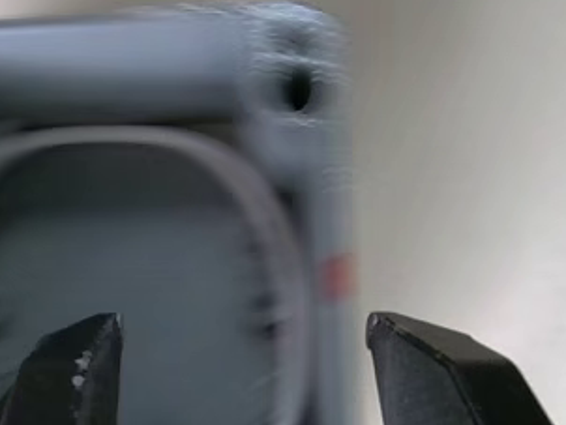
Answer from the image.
Taking the surface at (514, 369) as the reference, the surface at (233, 311) is farther away by 3.9 centimetres.
The depth of the surface at (300, 330) minus the depth of the surface at (491, 412) comes out to 4.9 centimetres.
Straight-line distance, the surface at (233, 311) to the surface at (491, 412): 5.3 centimetres.
The straight-line distance between the surface at (300, 330) and the surface at (0, 154) is 5.7 centimetres.
The actual distance between the surface at (506, 382) and the surface at (285, 405) is close to 5.1 centimetres.
